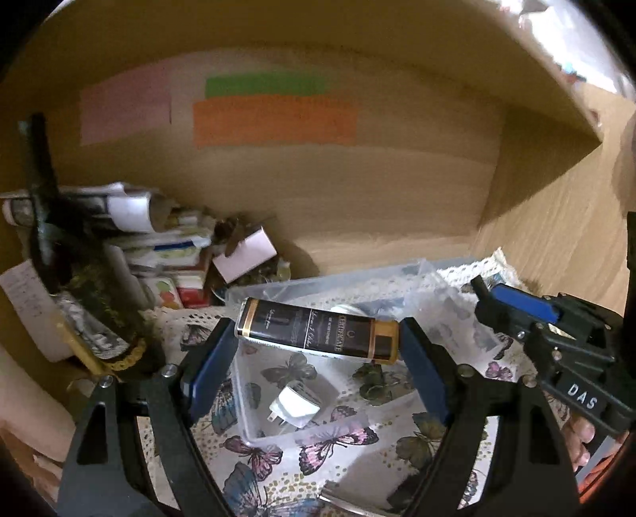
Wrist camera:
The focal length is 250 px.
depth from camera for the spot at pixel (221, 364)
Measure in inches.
3.5 inches.
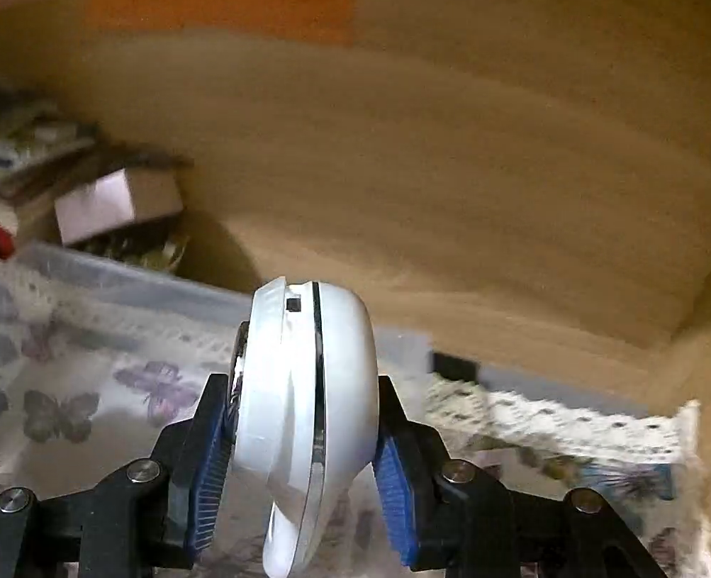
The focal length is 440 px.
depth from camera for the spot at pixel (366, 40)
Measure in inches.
9.4 inches.
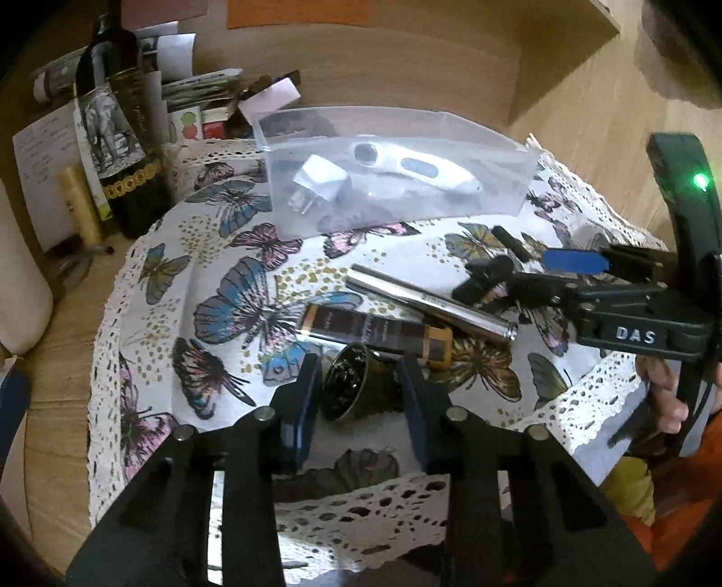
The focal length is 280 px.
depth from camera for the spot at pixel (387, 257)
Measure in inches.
7.4 inches.
